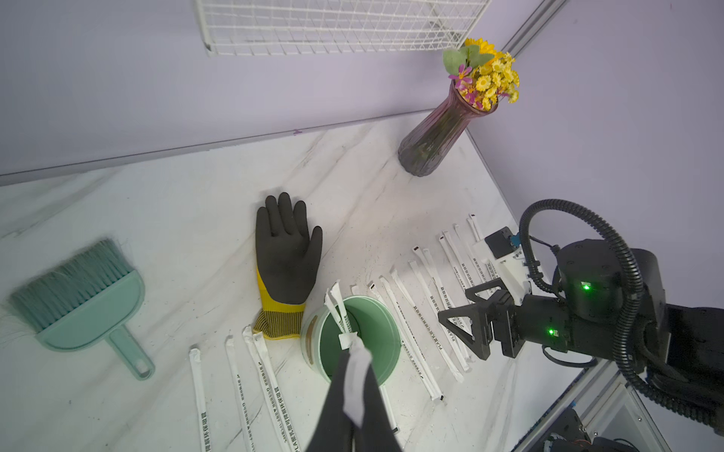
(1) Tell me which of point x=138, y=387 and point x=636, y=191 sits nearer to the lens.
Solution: Point x=138, y=387.
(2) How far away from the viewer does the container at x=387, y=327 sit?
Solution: Approximately 344 millimeters.
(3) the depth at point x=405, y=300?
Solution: Approximately 508 millimeters.
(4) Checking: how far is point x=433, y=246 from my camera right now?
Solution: Approximately 574 millimeters.
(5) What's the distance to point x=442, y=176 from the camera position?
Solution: Approximately 654 millimeters.
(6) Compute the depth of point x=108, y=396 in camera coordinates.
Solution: Approximately 332 millimeters.
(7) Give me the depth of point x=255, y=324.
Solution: Approximately 403 millimeters.
